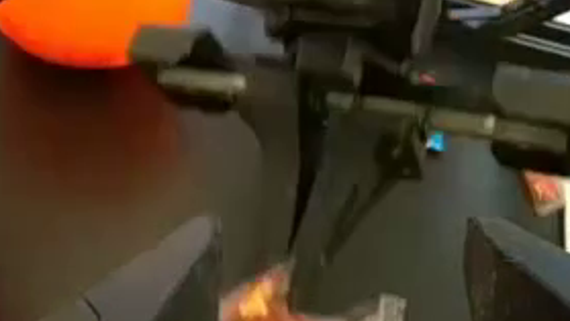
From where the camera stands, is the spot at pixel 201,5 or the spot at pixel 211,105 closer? spot at pixel 211,105
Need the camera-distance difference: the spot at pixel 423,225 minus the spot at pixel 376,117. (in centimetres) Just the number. 19.2
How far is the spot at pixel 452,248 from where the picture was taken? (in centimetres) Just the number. 42.3
